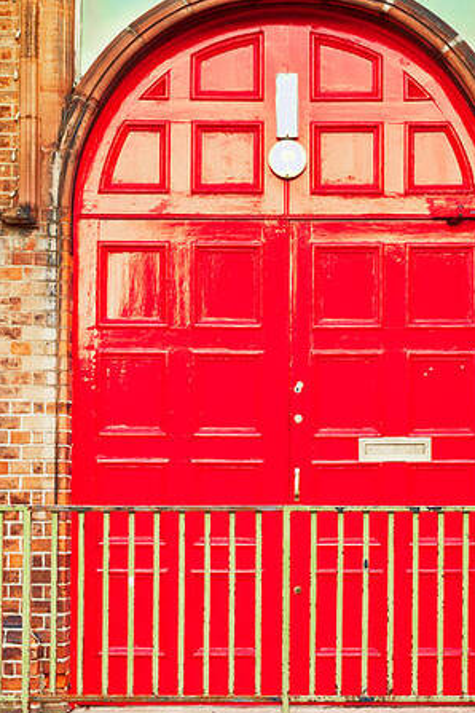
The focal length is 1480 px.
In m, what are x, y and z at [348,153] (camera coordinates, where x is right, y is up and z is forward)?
(0.65, 1.18, 8.65)

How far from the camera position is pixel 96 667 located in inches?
331

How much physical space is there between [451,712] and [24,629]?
8.09ft

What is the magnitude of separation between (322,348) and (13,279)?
180 centimetres

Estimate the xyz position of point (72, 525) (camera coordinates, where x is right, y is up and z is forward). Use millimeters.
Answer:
(-932, -956, 8401)

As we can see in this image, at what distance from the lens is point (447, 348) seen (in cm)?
855

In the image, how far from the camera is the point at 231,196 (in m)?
8.62

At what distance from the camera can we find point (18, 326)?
8365mm

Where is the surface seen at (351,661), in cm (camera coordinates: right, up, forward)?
(64, -172, 831)

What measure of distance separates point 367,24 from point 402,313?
5.68ft

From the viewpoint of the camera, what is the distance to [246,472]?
27.9 ft

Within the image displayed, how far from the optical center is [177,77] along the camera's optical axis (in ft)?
28.7

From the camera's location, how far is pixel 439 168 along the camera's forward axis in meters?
8.65

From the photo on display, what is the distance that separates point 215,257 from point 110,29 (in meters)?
1.50

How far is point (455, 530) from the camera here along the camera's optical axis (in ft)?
27.3

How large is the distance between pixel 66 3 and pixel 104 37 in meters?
0.34

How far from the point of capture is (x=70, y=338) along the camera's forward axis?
8.51 meters

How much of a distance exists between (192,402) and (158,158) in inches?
56.9
